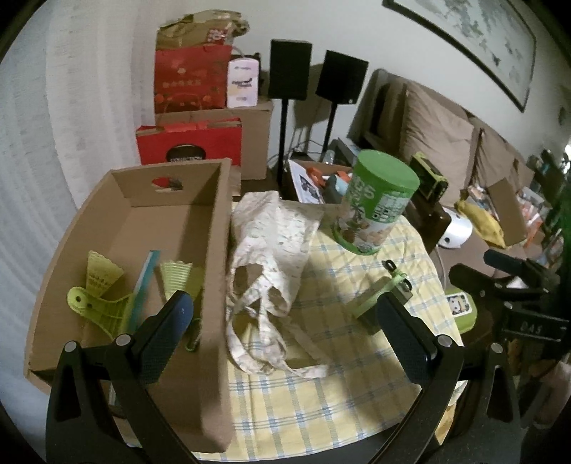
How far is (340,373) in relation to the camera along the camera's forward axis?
0.214 metres

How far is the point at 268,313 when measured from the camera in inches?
10.31

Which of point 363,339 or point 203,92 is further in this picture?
point 203,92

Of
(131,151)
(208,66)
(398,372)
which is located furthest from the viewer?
(208,66)

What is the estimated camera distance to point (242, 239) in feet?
0.837

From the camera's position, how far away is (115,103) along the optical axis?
295 mm

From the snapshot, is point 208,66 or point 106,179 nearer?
point 106,179

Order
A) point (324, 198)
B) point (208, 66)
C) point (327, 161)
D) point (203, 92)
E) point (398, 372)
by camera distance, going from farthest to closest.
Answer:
point (327, 161) > point (324, 198) > point (203, 92) > point (208, 66) > point (398, 372)

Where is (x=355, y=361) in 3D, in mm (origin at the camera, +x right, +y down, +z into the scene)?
(87, 161, 225)

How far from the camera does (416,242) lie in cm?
38.8

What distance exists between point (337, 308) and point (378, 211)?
14.5 cm

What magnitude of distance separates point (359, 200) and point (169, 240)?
29.6cm

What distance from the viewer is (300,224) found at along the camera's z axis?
37.5cm

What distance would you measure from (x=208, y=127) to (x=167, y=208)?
0.280 m

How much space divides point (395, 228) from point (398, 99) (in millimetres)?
763

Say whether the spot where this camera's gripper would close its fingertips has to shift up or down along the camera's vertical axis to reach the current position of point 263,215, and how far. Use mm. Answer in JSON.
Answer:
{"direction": "up", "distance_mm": 56}

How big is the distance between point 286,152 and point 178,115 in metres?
0.654

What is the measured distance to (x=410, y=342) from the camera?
6.7 cm

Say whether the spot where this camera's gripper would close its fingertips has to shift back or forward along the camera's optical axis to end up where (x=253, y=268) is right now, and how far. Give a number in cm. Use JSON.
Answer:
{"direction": "forward", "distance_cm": 9.6}

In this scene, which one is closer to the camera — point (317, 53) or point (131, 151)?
point (131, 151)

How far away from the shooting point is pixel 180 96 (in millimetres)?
509

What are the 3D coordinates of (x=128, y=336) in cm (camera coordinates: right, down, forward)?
(-6.0, 4.1, 6.2)

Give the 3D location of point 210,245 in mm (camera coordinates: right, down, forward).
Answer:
(-72, 16, 208)

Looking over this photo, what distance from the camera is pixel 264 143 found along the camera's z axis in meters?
0.680

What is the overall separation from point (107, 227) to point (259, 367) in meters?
0.321

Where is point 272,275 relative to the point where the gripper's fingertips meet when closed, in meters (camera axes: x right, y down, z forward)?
(-0.012, 0.013, 0.098)

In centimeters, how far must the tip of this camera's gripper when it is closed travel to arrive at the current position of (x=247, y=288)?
11.1
